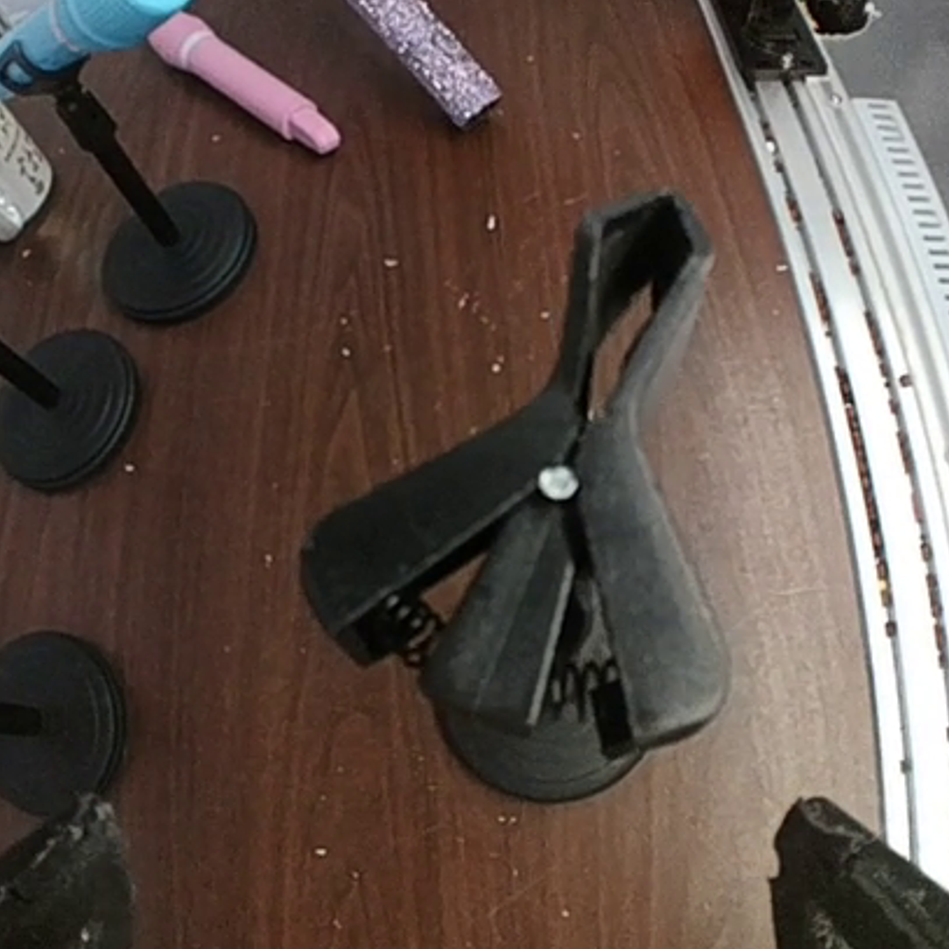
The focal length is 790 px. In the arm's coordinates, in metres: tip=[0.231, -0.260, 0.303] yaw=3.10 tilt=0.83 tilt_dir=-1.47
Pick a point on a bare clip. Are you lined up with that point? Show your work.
Bare clip: pixel (553, 539)
Spot straight below the gripper: (544, 784)
Offset right in the picture ≈ 0.014 m
Offset up in the picture ≈ 0.038 m
Picture right, in the arm's axes = (cos(yaw), sin(yaw)) = (cos(3.10), sin(3.10)) = (-0.999, 0.042)
Picture up, in the arm's axes = (-sin(yaw), cos(yaw)) = (-0.042, -0.999)
Move = offset right × picture right + offset up × picture up = 0.014 × (-0.999, 0.042) + 0.038 × (-0.042, -0.999) = (-0.016, -0.037) m
Target = tip + move = (0.231, -0.260) + (-0.016, -0.037) = (0.215, -0.297) m
Length of the move = √((-0.016)² + (-0.037)²) = 0.040 m
Lined up (within 0.02 m)? 0.040 ≥ 0.02, so no
